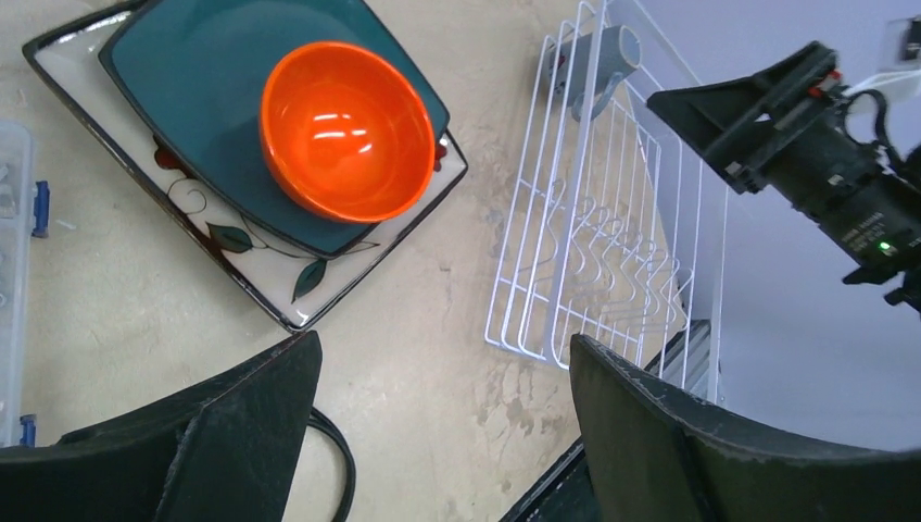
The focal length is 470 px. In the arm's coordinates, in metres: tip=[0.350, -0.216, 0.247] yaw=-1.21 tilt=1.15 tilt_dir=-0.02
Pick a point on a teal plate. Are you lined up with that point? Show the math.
Teal plate: pixel (190, 57)
Spot straight below the gripper: (241, 340)
Offset right in the picture: about -0.057 m
Offset up in the picture: about 0.165 m
Picture right, in the arm's axes = (cos(yaw), sin(yaw)) = (cos(-1.21), sin(-1.21)) = (0.353, -0.936)
Picture up, in the arm's axes = (-sin(yaw), cos(yaw)) = (0.936, 0.353)
Move = offset right * picture right + offset up * picture up = -0.057 * (0.353, -0.936) + 0.165 * (0.936, 0.353) = (0.134, 0.112) m
New position = tip + move = (0.350, -0.216) + (0.134, 0.112) = (0.484, -0.104) m
Distance to move = sqrt(0.134^2 + 0.112^2) = 0.175 m
Lined up (within 0.02 m)? 0.175 >= 0.02, so no
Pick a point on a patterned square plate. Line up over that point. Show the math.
Patterned square plate: pixel (295, 283)
Spot straight below the gripper: (241, 340)
Offset right in the picture: about 0.020 m
Offset up in the picture: about 0.038 m
Picture right, in the arm's axes = (cos(yaw), sin(yaw)) = (cos(-1.21), sin(-1.21)) = (0.353, -0.936)
Picture up, in the arm's axes = (-sin(yaw), cos(yaw)) = (0.936, 0.353)
Move = offset right * picture right + offset up * picture up = 0.020 * (0.353, -0.936) + 0.038 * (0.936, 0.353) = (0.043, -0.005) m
New position = tip + move = (0.350, -0.216) + (0.043, -0.005) = (0.393, -0.221) m
Distance to move = sqrt(0.043^2 + (-0.005)^2) = 0.043 m
Lined up before the move (within 0.02 m)? 0.043 >= 0.02, so no
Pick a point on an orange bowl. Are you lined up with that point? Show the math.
Orange bowl: pixel (347, 135)
Spot straight below the gripper: (241, 340)
Offset right in the picture: about 0.033 m
Offset up in the picture: about 0.133 m
Picture right, in the arm's axes = (cos(yaw), sin(yaw)) = (cos(-1.21), sin(-1.21)) = (0.353, -0.936)
Picture up, in the arm's axes = (-sin(yaw), cos(yaw)) = (0.936, 0.353)
Move = offset right * picture right + offset up * picture up = 0.033 * (0.353, -0.936) + 0.133 * (0.936, 0.353) = (0.136, 0.016) m
New position = tip + move = (0.350, -0.216) + (0.136, 0.016) = (0.486, -0.200) m
Distance to move = sqrt(0.136^2 + 0.016^2) = 0.137 m
Lined up (within 0.02 m)? 0.137 >= 0.02, so no
